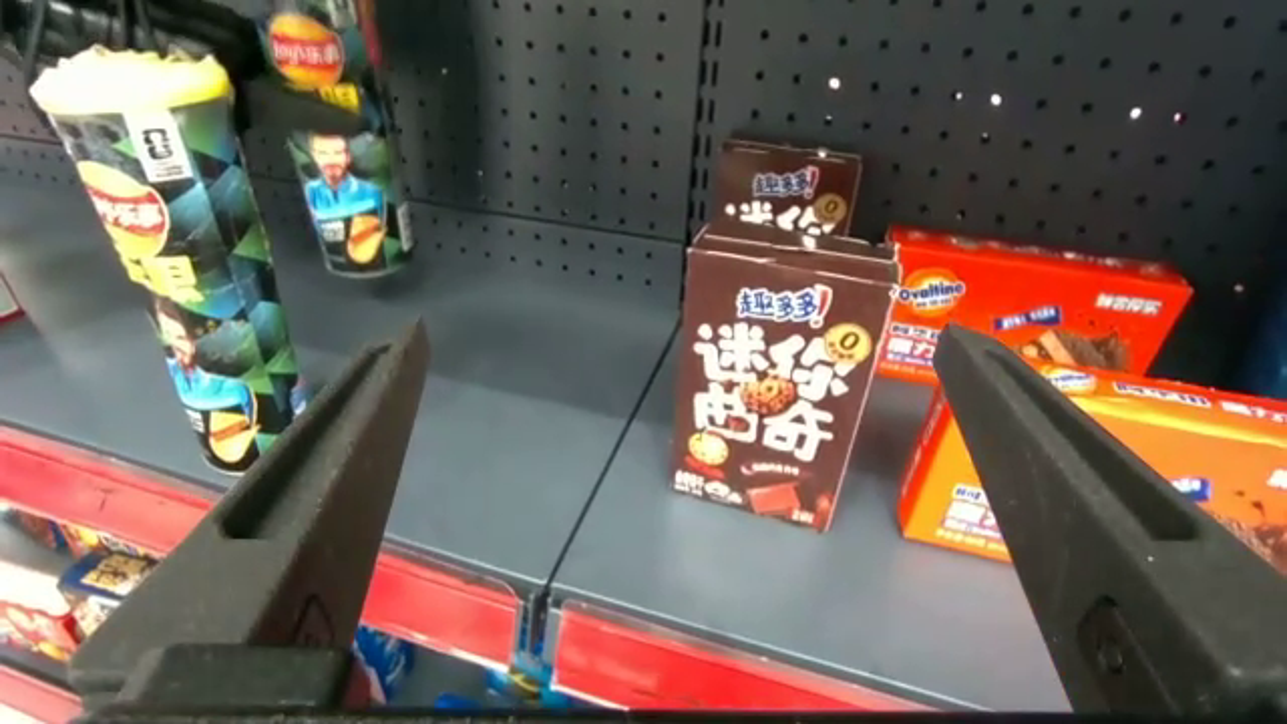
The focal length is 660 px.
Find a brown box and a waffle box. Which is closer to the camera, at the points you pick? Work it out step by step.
Brown box: pixel (789, 292), depth ≈ 28.3 cm
Waffle box: pixel (1078, 310), depth ≈ 40.8 cm
Comparison: 28.3 < 40.8
Closer to the camera: brown box
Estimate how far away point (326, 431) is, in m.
0.093
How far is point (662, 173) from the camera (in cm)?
48.0
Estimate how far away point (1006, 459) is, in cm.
10.0
